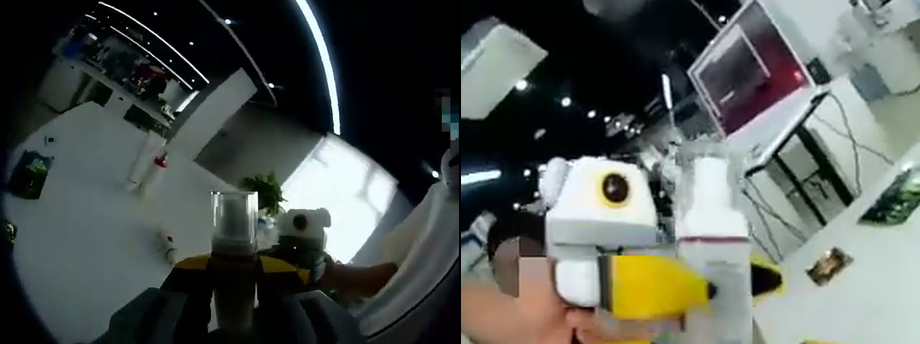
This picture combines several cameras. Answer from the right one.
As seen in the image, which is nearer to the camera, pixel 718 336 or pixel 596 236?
pixel 718 336

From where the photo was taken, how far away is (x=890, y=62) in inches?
125.98

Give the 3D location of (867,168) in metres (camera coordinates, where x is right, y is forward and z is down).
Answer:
(1.165, 2.021, -0.041)

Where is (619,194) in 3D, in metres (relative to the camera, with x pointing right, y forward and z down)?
(-0.049, 0.230, 0.016)

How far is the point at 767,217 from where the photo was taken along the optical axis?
6.344 ft

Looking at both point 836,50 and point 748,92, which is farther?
point 836,50

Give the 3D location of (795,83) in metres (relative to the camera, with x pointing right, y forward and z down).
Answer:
(0.213, 0.662, -0.188)

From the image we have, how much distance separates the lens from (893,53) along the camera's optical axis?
10.137 ft

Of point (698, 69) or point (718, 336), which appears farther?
point (698, 69)

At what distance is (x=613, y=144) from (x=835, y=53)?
3.590 metres

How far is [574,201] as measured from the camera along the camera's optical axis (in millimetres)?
214

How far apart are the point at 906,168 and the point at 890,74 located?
359.6 centimetres

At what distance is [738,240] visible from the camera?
5.17 inches

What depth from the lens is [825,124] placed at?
1.971m

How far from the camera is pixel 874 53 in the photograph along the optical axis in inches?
133.15

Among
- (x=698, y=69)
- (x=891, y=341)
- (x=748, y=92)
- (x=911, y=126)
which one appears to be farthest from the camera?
(x=911, y=126)

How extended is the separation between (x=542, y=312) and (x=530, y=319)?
0.057 feet

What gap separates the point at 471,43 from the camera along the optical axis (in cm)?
202.7

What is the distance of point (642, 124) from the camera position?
521.2 centimetres

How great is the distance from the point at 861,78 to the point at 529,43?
3.842 metres

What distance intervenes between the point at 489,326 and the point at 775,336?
334 mm

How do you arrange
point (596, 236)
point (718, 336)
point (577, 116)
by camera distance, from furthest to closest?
point (577, 116) > point (596, 236) > point (718, 336)

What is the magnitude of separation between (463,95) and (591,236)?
2951 mm
